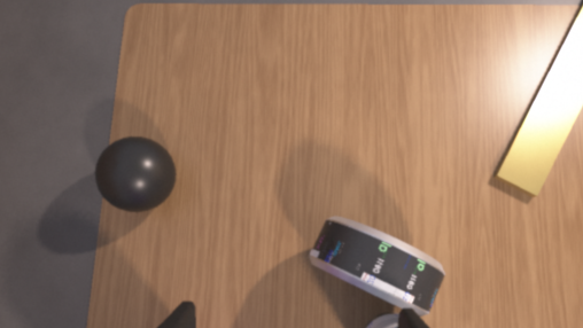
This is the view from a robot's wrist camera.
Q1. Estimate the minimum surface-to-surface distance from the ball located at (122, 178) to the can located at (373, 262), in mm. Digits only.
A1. 114

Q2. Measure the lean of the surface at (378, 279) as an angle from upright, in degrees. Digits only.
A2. 89

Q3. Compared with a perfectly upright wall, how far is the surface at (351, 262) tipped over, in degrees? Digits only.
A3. 67

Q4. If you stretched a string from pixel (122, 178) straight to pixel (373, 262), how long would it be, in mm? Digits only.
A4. 177

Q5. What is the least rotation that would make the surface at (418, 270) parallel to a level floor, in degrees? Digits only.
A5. 28

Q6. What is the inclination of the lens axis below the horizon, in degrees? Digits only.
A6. 76

